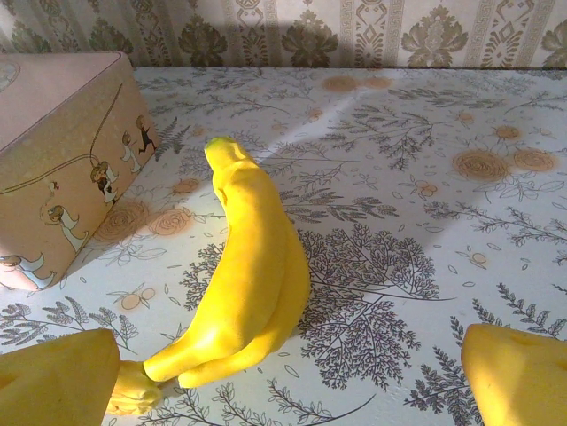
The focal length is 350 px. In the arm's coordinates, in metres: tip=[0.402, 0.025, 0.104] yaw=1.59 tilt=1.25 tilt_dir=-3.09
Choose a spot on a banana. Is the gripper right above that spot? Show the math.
Banana: at (240, 276)
Going straight down, the gripper lands: below the image
Error right in the image ≈ -0.022 m
Error up in the image ≈ 0.043 m
Image right, in the arm's axes = (cos(yaw), sin(yaw)) = (cos(1.59), sin(1.59)) = (-0.019, 1.000)
Image up, in the arm's axes = (-sin(yaw), cos(yaw)) = (-1.000, -0.019)
Move = error right × image right + error up × image up = -0.022 × (-0.019, 1.000) + 0.043 × (-1.000, -0.019) = (-0.043, -0.023) m
Target = tip + move = (0.402, 0.025) + (-0.043, -0.023) = (0.359, 0.002) m
Distance to move = √((-0.043)² + (-0.023)²) = 0.049 m
Lined up (within 0.02 m)? 0.049 ≥ 0.02, so no
